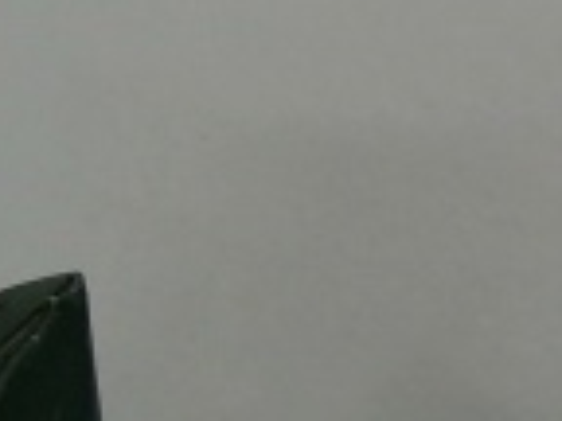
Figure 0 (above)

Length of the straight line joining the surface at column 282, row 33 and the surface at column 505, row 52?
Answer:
~0.053 meters
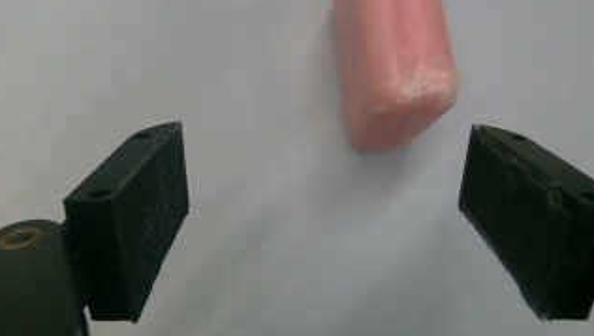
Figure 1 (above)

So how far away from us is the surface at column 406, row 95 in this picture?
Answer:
Depth: 0.125 meters.
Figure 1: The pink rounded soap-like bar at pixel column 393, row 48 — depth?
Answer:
It's roughly 0.129 meters from the lens.
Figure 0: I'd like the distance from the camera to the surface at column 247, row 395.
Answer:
Roughly 0.152 meters from the viewpoint.
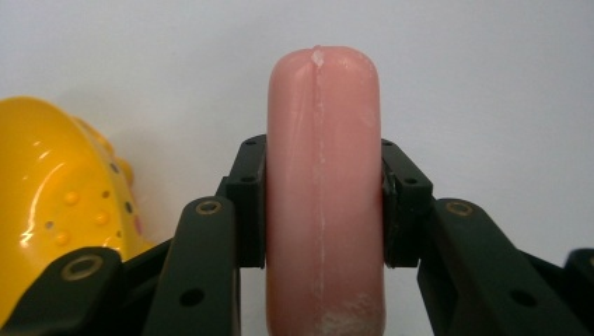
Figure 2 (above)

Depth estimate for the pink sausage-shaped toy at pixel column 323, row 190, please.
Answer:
Looks like 0.076 meters.
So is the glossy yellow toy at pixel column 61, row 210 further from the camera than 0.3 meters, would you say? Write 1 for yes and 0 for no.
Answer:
0
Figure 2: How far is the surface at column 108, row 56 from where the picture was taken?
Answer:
The surface at column 108, row 56 sits about 0.211 meters away.
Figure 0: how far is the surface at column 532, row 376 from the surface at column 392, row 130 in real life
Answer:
Close to 0.063 meters.
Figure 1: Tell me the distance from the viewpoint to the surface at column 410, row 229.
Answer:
0.169 meters, roughly.
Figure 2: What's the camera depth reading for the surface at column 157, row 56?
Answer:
It's about 0.213 meters away.
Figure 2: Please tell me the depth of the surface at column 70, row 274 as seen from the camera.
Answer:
Its depth is about 0.056 meters.
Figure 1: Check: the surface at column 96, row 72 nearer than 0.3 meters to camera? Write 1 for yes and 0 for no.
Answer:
1
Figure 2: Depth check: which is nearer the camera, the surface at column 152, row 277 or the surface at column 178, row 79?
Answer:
The surface at column 152, row 277 is the nearer one.
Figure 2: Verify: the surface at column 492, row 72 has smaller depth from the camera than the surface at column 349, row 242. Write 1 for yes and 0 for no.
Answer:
0
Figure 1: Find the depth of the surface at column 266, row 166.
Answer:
I'd say 0.172 meters.
